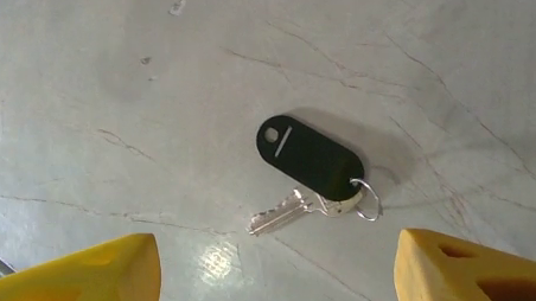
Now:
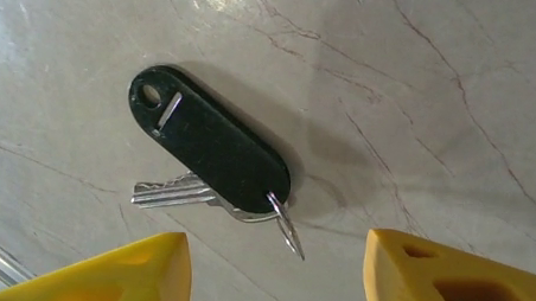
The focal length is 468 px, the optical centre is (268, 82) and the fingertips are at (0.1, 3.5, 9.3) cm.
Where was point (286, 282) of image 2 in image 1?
[371, 273]
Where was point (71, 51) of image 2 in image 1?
[217, 122]
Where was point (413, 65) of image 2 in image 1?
[417, 77]
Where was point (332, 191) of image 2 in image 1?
[389, 174]
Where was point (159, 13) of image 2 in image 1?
[277, 84]
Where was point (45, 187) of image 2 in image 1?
[176, 247]
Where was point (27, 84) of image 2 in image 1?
[179, 156]
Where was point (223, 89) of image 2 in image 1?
[315, 120]
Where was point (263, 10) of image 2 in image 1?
[336, 67]
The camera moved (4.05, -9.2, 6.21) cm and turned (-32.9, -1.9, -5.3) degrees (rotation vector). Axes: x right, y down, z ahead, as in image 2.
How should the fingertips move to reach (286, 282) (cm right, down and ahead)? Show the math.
Same point in image 1: (371, 273)
Lens distortion: small
With the camera's turn undone = (371, 273) rotated by (32.9, 1.9, 5.3) degrees = (376, 3)
Parallax in y = 3 - 282 = -279 px
Pixels from centre = 3 - 82 = -79 px
Depth = (focal length * move down - pixels from centre * move ahead) / parallax = (468 * (-9.2) - (-79) * 6.21) / (-279) = (-4305.6 - (-490.59)) / (-279) = -3815.01 / (-279) = 13.7 cm
Right of the camera = (x - centre x) * depth / focal length = (286 - 268) * 13.7 / 468 = 0.5 cm
Down from the camera = (y - centre y) * depth / focal length = (282 - 82) * 13.7 / 468 = 5.9 cm
Offset = (right, down, depth) - fingertips = (0.5, 5.9, 13.7) - (0.1, 3.5, 9.3) = (0.4, 2.4, 4.4) cm
Is that point where the fingertips would close? no
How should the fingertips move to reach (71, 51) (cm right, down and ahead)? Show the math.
Same point in image 1: (217, 122)
Lens distortion: small
With the camera's turn undone = (217, 122) rotated by (32.9, 1.9, 5.3) degrees = (237, -171)
Parallax in y = -171 - 51 = -222 px
Pixels from centre = -171 - 82 = -253 px
Depth = (focal length * move down - pixels from centre * move ahead) / parallax = (468 * (-9.2) - (-253) * 6.21) / (-222) = (-4305.6 - (-1571.13)) / (-222) = -2734.47 / (-222) = 12.3 cm
Right of the camera = (x - centre x) * depth / focal length = (71 - 268) * 12.3 / 468 = -5.2 cm
Down from the camera = (y - centre y) * depth / focal length = (51 - 82) * 12.3 / 468 = -0.8 cm
Offset = (right, down, depth) - fingertips = (-5.2, -0.8, 12.3) - (0.1, 3.5, 9.3) = (-5.3, -4.3, 3.0) cm
Is that point where the fingertips would close? no
